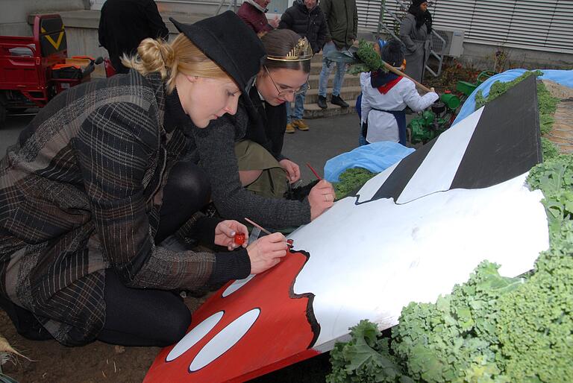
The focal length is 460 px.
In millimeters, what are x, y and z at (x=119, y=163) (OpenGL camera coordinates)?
(-529, 88, -1469)

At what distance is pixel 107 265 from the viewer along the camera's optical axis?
1764 millimetres

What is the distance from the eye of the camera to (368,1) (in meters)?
10.1

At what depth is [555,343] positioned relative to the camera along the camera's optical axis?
0.81 metres

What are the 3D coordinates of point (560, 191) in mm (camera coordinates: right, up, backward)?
(594, -1, -1008)

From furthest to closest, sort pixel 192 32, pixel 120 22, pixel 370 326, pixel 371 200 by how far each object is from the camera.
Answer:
pixel 120 22 → pixel 371 200 → pixel 192 32 → pixel 370 326

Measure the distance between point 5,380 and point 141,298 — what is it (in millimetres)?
667

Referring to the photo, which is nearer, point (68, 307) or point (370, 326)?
point (370, 326)

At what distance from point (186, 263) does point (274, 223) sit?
1.80ft

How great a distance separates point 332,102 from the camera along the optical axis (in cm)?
717

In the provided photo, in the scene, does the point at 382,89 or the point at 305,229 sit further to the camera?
the point at 382,89

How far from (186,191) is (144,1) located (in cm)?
343

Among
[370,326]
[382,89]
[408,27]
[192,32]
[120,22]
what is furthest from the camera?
[408,27]

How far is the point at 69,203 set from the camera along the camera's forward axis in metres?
1.66

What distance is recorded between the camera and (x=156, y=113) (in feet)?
5.15

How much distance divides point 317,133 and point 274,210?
164 inches

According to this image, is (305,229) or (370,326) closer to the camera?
(370,326)

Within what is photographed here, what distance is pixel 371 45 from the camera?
3.55 meters

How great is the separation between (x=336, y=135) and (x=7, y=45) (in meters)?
3.91

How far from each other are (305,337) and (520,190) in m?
0.64

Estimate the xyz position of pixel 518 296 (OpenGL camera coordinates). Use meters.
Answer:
(0.44, -0.20, -0.88)

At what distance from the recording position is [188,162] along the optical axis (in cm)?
223

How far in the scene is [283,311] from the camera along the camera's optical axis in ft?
4.44
